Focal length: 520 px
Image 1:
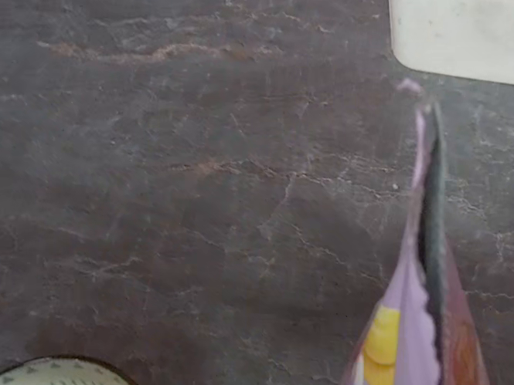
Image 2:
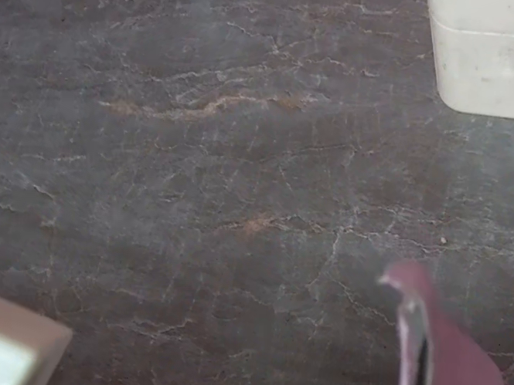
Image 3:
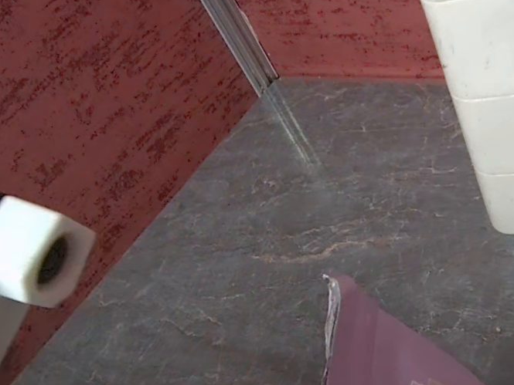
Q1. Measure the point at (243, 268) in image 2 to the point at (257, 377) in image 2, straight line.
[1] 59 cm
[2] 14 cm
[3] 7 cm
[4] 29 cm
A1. 3

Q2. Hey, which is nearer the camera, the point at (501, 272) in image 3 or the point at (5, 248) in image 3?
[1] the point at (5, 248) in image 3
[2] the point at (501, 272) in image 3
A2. 1

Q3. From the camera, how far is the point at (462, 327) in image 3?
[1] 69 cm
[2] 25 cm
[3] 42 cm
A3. 3

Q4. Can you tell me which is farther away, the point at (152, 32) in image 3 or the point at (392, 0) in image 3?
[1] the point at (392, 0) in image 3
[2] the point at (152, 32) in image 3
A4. 2

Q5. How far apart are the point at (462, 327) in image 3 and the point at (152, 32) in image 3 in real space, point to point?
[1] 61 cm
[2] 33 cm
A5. 1

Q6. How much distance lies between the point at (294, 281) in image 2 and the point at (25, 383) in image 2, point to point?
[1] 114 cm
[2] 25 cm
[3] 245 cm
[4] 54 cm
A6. 2

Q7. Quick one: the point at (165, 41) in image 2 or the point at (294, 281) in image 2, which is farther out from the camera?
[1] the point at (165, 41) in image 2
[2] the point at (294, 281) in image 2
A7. 1

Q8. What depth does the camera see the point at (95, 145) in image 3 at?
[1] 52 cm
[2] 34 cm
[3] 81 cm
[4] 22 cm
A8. 3

